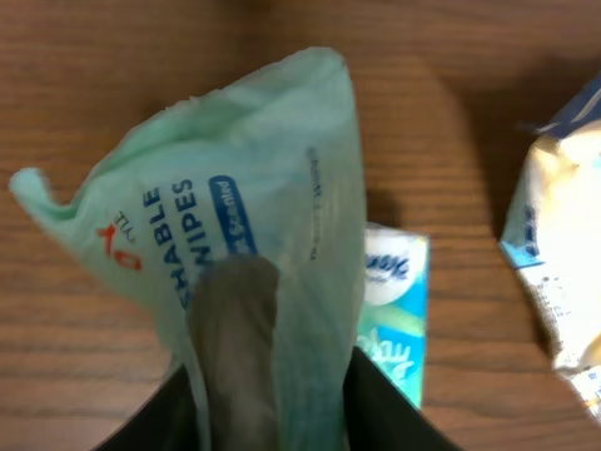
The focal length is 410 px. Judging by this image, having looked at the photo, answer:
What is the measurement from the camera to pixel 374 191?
0.608 ft

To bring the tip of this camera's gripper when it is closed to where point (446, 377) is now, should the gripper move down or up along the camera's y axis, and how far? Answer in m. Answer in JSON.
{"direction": "down", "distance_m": 0.034}

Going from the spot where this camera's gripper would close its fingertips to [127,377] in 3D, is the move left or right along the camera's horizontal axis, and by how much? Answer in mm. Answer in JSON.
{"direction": "left", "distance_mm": 61}

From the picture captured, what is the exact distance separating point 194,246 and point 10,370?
0.12m

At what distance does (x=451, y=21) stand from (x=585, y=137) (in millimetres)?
101

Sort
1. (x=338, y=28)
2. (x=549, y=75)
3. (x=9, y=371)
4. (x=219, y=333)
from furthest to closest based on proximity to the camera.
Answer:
(x=549, y=75)
(x=338, y=28)
(x=9, y=371)
(x=219, y=333)

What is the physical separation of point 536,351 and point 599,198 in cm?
8.9

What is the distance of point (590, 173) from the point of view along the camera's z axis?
13.5 cm

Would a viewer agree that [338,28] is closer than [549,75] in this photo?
Yes

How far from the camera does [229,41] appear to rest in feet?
0.58

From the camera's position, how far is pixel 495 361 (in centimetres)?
19.2

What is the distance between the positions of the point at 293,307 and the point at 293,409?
1.8cm

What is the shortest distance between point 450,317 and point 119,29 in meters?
0.19

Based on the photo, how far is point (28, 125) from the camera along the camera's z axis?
154 millimetres

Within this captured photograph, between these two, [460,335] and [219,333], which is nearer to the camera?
[219,333]

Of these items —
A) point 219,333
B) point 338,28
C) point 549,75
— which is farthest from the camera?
point 549,75

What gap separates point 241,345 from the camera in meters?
0.07

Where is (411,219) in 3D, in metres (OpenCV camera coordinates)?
(0.050, -0.003, 0.188)

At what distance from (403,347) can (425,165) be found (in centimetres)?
8.6

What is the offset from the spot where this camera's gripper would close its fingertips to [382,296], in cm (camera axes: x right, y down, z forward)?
(3.7, -0.8, 5.5)

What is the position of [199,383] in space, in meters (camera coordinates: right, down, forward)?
(-0.019, 0.030, 0.075)

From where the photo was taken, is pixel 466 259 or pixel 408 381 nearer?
pixel 408 381

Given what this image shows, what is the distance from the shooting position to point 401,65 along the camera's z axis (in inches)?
7.62

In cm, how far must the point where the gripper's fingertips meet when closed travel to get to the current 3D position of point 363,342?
5.9

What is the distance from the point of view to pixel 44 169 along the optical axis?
6.08 inches

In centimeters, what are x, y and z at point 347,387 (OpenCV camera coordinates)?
(0.9, 3.2, 8.0)

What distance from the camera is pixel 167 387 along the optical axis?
0.07 metres
